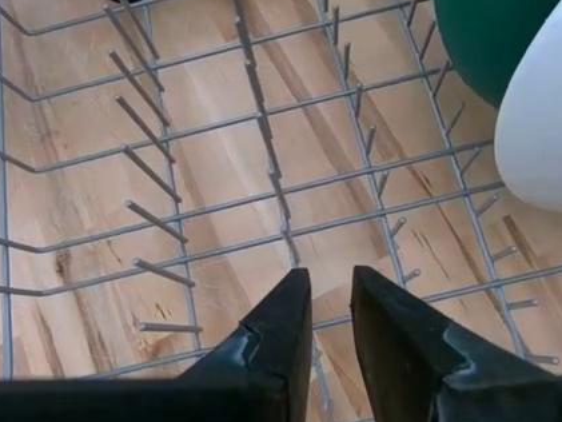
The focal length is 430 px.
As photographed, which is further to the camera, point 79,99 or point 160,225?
point 79,99

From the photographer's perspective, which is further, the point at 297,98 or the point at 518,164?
the point at 297,98

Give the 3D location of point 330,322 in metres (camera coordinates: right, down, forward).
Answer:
(0.038, 0.085, 0.329)

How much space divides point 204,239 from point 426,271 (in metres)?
0.179

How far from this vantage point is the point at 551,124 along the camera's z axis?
0.554 ft

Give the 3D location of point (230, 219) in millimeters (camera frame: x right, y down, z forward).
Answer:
(-42, 7, 365)

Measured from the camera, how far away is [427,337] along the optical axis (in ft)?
0.224

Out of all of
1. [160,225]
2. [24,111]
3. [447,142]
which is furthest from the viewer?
[24,111]

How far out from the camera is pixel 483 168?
0.349m

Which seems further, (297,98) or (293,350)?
(297,98)

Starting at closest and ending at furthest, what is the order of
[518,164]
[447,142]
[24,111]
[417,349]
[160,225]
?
1. [417,349]
2. [518,164]
3. [160,225]
4. [447,142]
5. [24,111]

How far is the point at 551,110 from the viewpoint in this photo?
16.5cm

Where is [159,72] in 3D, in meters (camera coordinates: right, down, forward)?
(-0.113, -0.129, 0.413)

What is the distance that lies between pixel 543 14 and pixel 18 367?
426 mm

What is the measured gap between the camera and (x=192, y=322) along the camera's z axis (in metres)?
0.344

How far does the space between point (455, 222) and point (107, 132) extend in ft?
1.026

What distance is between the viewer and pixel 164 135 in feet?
1.267

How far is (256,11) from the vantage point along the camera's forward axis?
16.41 inches

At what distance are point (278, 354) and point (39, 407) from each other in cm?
3.5

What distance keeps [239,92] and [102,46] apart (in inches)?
5.95

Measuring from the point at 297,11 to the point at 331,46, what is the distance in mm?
51

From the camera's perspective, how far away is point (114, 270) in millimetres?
366

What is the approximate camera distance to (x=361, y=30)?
1.302 ft
